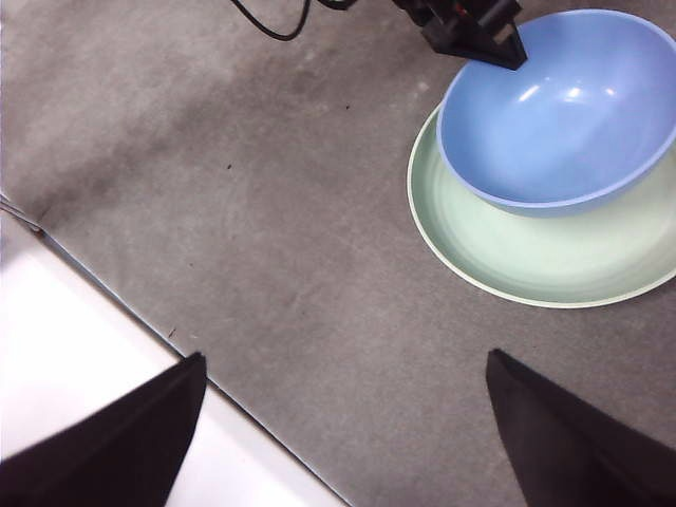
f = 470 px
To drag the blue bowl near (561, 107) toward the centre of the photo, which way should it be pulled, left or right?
Left.
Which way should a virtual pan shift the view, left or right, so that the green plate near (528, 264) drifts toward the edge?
Left.
